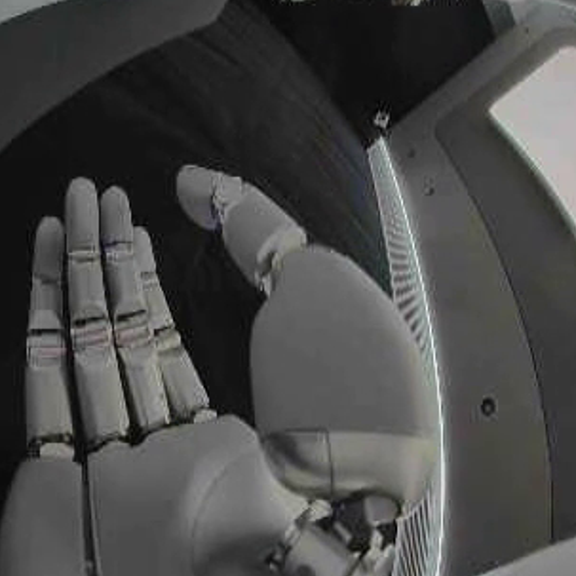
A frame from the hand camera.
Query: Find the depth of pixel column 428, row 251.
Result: 2.27 meters
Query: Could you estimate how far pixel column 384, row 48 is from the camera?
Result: 2.39 meters
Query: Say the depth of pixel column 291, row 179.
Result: 1.40 meters
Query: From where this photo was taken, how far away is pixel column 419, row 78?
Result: 2.57 meters
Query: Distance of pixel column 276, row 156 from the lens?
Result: 1.34 meters
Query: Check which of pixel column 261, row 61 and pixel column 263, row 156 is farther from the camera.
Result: pixel column 261, row 61
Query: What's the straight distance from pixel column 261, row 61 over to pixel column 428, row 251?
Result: 1.92 meters
